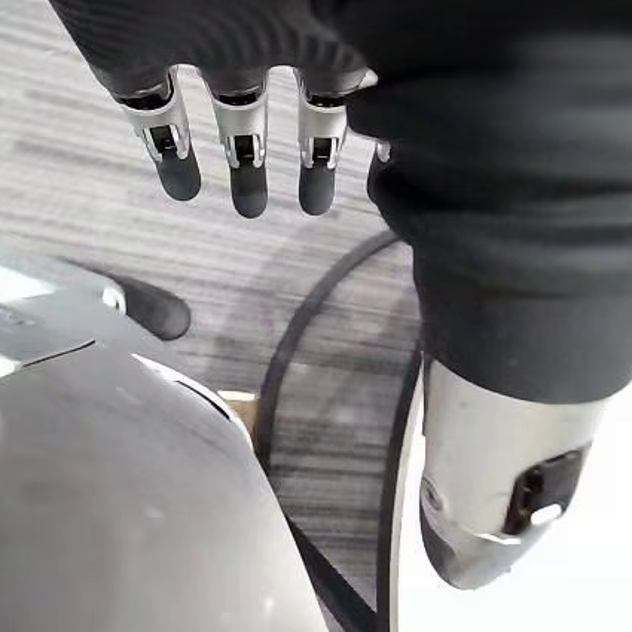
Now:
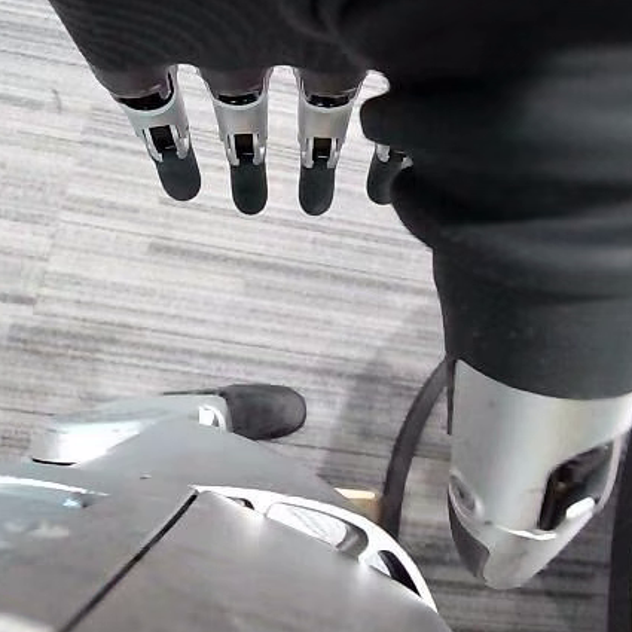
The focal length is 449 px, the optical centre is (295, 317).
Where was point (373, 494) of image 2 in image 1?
[253, 396]
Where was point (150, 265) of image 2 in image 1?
[19, 165]
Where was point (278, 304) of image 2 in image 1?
[163, 214]
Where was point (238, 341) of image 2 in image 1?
[119, 251]
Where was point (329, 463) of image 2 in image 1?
[211, 368]
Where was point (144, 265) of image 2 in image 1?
[11, 165]
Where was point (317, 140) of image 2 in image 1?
on the gripper
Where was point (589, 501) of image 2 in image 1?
on the gripper
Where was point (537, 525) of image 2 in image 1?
on the gripper
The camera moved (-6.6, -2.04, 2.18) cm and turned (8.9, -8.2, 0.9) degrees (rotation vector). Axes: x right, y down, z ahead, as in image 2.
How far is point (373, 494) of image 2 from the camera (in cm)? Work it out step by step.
Same point in image 1: (253, 396)
Lens distortion: small
Without the rotation = (253, 396) rotated by (-8.9, 8.2, -0.9) degrees = (319, 470)
Parallax in x = 319 - 373 = -54 px
Pixels from centre = 319 - 295 = 24 px
Depth = (focal length * move right - pixels from centre * move ahead) / parallax = (449 * (-6.6) - 24 * 2.18) / (-54) = (-2963.4 - 52.32) / (-54) = -3015.72 / (-54) = 55.8 cm
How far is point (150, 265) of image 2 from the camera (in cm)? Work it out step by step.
Same point in image 1: (19, 165)
Lens distortion: small
Without the rotation = (19, 165) rotated by (-8.9, 8.2, -0.9) degrees = (107, 251)
Parallax in x = 107 - 150 = -43 px
Pixels from centre = 107 - 295 = -188 px
Depth = (focal length * move right - pixels from centre * move ahead) / parallax = (449 * (-6.6) - (-188) * 2.18) / (-43) = (-2963.4 - (-409.84)) / (-43) = -2553.56 / (-43) = 59.4 cm
